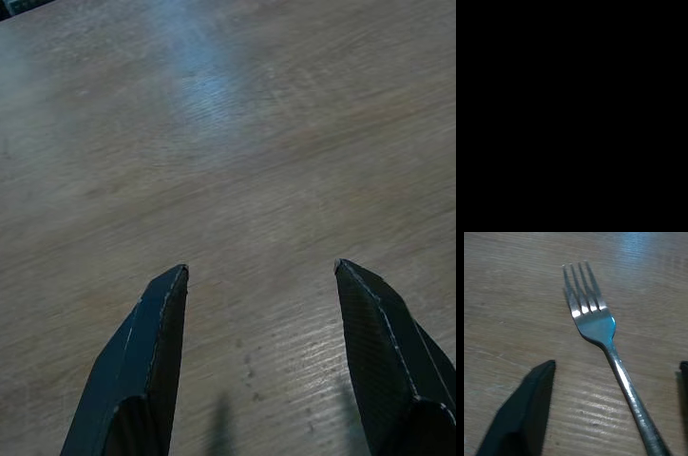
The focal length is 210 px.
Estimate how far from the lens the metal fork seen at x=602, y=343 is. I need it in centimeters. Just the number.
11.2

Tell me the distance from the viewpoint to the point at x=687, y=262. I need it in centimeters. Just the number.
14.6

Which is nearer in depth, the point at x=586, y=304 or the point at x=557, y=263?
point at x=586, y=304

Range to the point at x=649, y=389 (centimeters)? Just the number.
10.4

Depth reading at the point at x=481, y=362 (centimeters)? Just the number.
11.6

